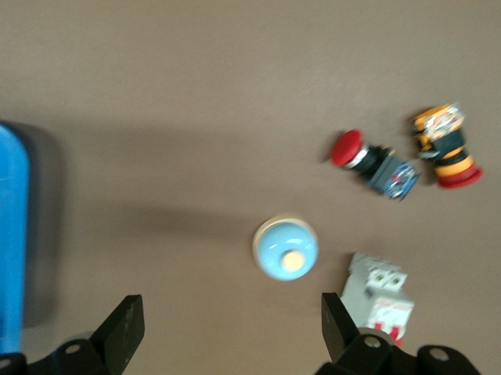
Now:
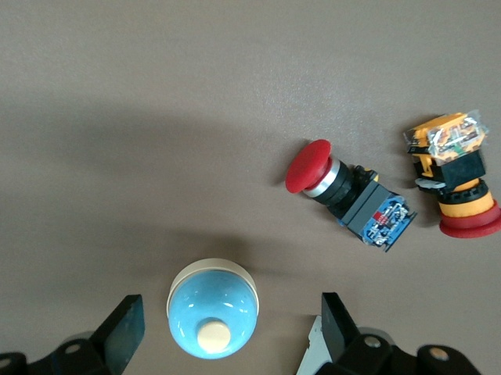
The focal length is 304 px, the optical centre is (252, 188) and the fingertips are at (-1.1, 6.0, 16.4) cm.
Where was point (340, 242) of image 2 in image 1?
[369, 198]
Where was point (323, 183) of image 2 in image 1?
[356, 158]
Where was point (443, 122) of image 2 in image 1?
[434, 112]
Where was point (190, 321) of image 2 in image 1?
[274, 255]
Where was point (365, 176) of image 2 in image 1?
[383, 152]
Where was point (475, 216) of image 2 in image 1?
[460, 173]
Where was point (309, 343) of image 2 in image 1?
[349, 273]
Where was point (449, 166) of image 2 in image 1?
[439, 141]
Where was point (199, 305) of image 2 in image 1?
[280, 243]
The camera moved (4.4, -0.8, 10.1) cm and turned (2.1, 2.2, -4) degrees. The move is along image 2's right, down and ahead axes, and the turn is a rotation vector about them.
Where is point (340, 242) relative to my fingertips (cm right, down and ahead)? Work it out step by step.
Same point in image 1: (369, 198)
Lens distortion: small
Corrected for the turn = (369, 198) rotated by (-2.1, -2.2, 4) degrees = (355, 217)
Parallax in y = 217 - 242 = -25 px
Pixels from centre = 217 - 188 = 29 px
Depth = (focal length · move down - pixels from centre · move ahead) / parallax = (304 · (-0.8) - 29 · 10.1) / (-25) = (-243.2 - 292.9) / (-25) = -536.1 / (-25) = 21.4 cm
Right of the camera = (x - centre x) · depth / focal length = (340 - 252) · 21.4 / 304 = 6.2 cm
Down from the camera = (y - centre y) · depth / focal length = (242 - 188) · 21.4 / 304 = 3.8 cm
From the fingertips = (right, down, depth) - fingertips = (6.2, 3.8, 21.4) - (-1.1, 6.0, 16.4) = (7.3, -2.2, 5.0) cm
Between the fingers? no
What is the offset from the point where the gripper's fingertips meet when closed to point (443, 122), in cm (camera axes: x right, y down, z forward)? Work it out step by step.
Same point in image 1: (434, 112)
Lens distortion: small, but the shift is too small to rely on once the turn is undone
Estimated depth ≈ 18.3 cm
Right of the camera ≈ 11.7 cm
Down from the camera ≈ -4.1 cm
From the fingertips = (right, down, depth) - fingertips = (11.7, -4.1, 18.3) - (-1.1, 6.0, 16.4) = (12.8, -10.1, 1.9) cm
Between the fingers? no
